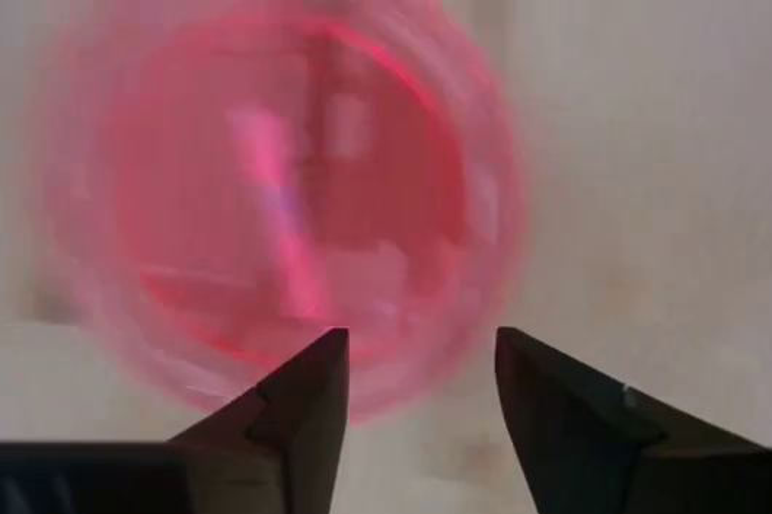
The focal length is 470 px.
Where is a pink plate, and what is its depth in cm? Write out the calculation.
Pixel: (271, 204)
Opposite edges: (45, 211), (519, 211)
Size in pixels = 519 - 45 = 474 px
Actual size ~ 17.7 cm
Distance = focal length * actual size / size in pixels = 470 * 17.7 / 474 = 17.6 cm
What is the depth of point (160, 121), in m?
0.165
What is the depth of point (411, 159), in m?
0.161
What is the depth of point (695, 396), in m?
0.182
